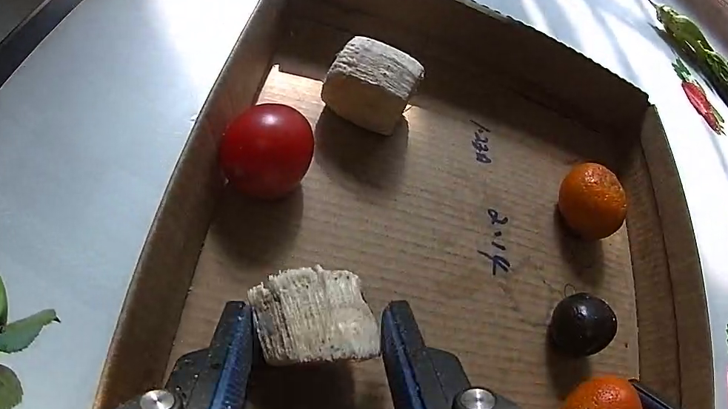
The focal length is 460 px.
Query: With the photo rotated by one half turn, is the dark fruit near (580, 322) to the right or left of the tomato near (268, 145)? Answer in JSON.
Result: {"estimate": "left"}
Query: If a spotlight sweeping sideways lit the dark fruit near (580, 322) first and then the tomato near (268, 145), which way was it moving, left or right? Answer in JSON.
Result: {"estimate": "left"}
